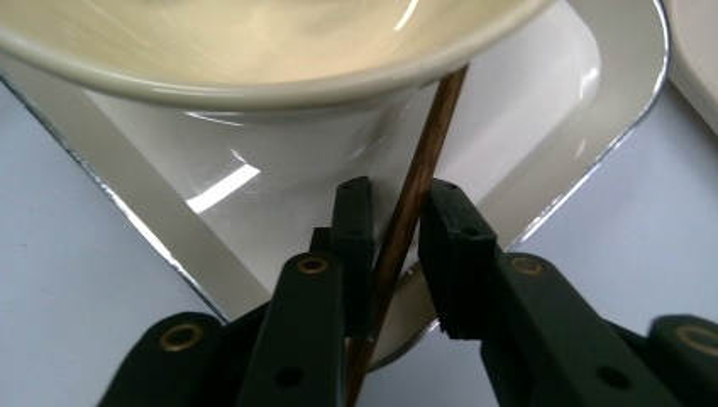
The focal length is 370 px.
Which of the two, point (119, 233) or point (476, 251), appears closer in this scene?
point (476, 251)

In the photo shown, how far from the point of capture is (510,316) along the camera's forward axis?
6.2 cm

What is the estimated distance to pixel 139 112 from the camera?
4.25 inches

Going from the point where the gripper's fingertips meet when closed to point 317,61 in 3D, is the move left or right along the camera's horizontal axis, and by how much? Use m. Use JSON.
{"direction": "left", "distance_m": 0.022}

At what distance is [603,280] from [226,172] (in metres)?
0.13

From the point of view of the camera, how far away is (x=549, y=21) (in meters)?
0.12

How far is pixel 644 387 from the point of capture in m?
0.04

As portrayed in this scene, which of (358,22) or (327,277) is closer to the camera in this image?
(327,277)

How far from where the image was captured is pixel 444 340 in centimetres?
11.5

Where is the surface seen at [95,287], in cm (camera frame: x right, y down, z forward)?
(-7.8, 2.5, 10.8)

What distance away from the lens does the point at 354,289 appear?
7.3 centimetres

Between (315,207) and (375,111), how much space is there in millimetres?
34

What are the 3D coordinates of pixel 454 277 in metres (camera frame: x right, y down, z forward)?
(0.019, 0.015, 0.073)

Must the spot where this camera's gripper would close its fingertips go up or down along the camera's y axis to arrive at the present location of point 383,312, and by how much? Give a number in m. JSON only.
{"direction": "down", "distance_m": 0.024}

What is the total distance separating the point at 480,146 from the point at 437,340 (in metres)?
0.06

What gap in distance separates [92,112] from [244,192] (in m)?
0.05

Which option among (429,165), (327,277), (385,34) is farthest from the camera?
(385,34)

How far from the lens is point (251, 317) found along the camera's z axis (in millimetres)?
66

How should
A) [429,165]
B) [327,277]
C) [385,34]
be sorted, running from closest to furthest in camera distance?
1. [327,277]
2. [429,165]
3. [385,34]

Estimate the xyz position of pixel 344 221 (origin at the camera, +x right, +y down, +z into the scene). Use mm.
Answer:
(-3, 4, 78)

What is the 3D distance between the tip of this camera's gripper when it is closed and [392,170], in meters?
0.01

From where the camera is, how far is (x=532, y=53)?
0.391 ft

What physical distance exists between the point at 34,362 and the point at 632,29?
20.5cm

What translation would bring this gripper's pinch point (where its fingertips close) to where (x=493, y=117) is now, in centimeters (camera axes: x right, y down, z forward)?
(3.3, -2.9, 0.6)

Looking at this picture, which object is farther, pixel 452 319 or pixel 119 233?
pixel 119 233

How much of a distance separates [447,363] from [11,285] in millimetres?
132

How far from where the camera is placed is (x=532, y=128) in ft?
0.39
